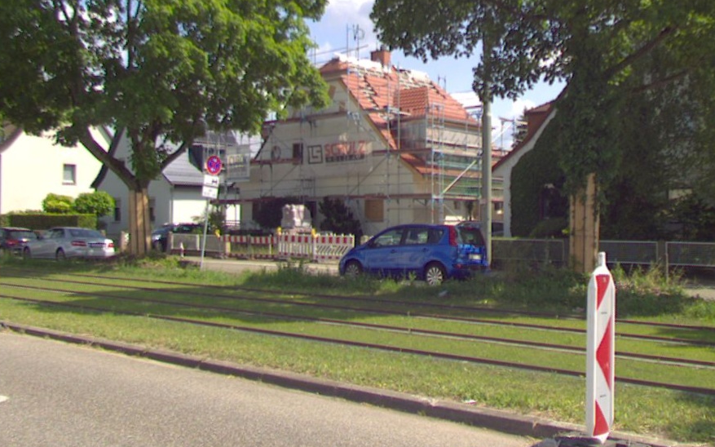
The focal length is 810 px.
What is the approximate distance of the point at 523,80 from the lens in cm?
2134

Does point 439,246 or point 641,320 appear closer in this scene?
point 641,320

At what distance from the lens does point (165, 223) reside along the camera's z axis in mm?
50736

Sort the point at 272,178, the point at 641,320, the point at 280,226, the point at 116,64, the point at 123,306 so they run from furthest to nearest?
1. the point at 272,178
2. the point at 280,226
3. the point at 116,64
4. the point at 123,306
5. the point at 641,320

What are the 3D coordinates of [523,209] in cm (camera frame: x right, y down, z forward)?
(677, -56, 3288)

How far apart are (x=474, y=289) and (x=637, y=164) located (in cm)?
987

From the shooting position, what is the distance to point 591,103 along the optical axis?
1621cm

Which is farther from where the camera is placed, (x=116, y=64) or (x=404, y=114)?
(x=404, y=114)

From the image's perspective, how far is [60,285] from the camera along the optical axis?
21428mm

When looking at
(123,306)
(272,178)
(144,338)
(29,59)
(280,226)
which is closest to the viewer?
(144,338)

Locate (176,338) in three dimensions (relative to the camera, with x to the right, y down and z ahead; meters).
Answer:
(-2.29, 1.41, 10.54)

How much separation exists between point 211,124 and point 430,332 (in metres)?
21.0

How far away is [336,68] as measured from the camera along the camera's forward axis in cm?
4170

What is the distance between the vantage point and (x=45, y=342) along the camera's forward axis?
10556 millimetres

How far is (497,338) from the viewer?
10867 mm

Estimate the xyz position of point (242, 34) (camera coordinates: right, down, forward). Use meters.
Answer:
(-3.48, -5.60, 24.83)

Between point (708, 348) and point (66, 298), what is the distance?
12931 mm

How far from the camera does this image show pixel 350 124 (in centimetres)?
3995

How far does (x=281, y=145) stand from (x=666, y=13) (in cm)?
3102

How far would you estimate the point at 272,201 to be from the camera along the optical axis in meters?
44.2

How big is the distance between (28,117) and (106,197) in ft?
96.7

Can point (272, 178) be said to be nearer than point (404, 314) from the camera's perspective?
No

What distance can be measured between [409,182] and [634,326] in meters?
25.5
